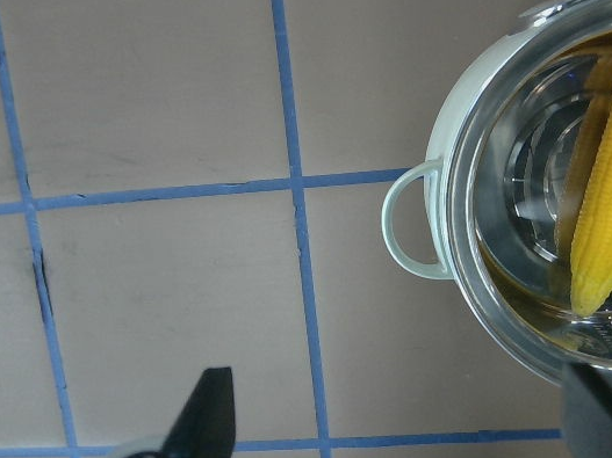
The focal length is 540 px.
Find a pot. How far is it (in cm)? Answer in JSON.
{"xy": [538, 118], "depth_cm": 38.3}
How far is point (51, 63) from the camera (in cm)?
44.8
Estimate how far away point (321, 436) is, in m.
0.479
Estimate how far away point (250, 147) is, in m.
0.445
